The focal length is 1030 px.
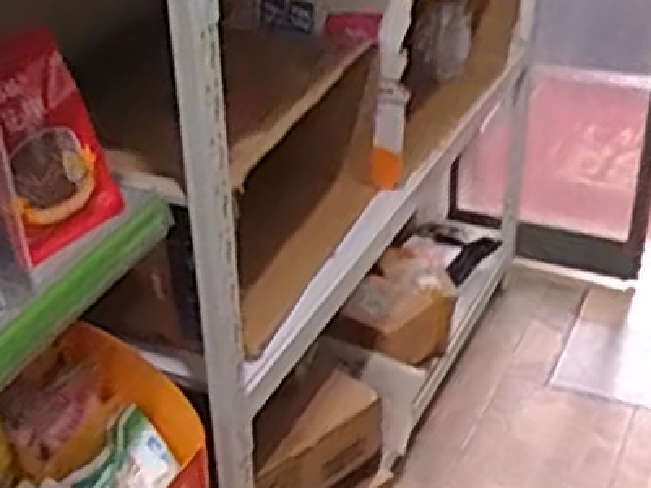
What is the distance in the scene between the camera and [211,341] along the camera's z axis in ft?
3.93

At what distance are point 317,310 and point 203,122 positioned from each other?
44.6 cm

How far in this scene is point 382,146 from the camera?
5.574ft

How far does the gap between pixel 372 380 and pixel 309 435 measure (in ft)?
1.20

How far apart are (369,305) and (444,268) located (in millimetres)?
302

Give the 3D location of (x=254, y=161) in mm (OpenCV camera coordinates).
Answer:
(-90, -102, 1292)

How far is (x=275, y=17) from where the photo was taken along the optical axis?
5.516 ft

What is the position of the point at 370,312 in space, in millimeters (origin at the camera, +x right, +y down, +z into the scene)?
(80, 125, 1888)

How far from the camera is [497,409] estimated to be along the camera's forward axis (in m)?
2.12

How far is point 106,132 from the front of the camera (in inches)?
45.07

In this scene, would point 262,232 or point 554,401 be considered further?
point 554,401

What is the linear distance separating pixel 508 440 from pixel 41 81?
4.482ft

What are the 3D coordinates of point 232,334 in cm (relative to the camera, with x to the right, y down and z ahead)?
(-10.9, 10.7, 119.9)

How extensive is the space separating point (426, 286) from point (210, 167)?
0.98m

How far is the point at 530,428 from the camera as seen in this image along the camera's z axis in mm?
2082

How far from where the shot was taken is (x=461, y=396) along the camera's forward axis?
6.994 feet

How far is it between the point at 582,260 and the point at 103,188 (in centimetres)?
176.0

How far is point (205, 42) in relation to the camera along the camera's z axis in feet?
3.41

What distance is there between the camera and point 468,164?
8.830 ft
